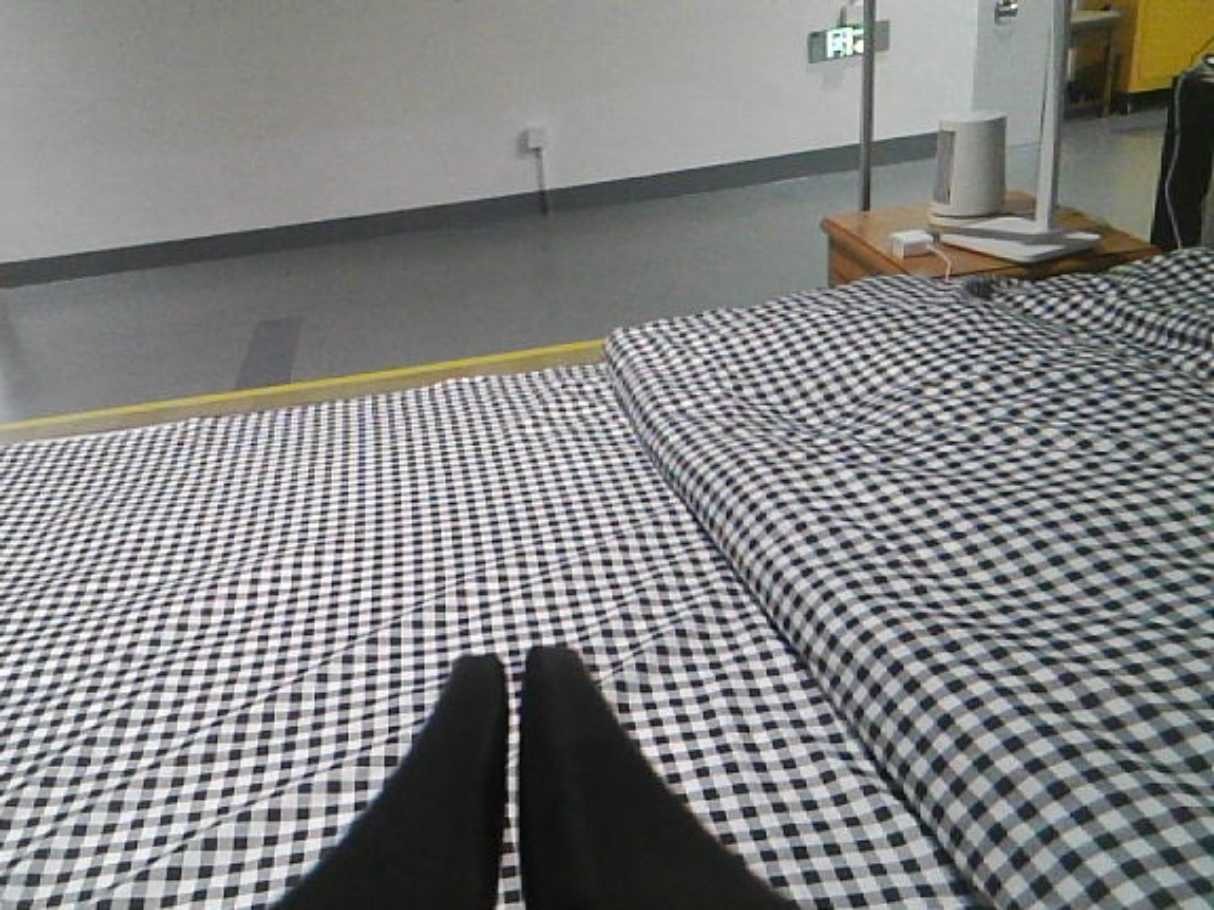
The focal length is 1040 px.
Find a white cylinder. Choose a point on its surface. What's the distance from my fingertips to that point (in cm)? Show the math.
Where the fingertips would meet: at (519, 724), depth ≈ 12.0 cm
White cylinder: at (972, 138), depth ≈ 186.4 cm
Ahead = object depth - fingertip depth = 186.4 - 12.0 = 174.4 cm
Right of the fingertips ≈ 80.3 cm
Down from the fingertips ≈ -60.8 cm
Distance = √(ahead² + right² + down²) = √(174.4² + 80.3² + (-60.8)²) = 201.4 cm
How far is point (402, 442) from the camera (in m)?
1.346
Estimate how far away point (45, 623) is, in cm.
104.9
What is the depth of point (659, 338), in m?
1.400
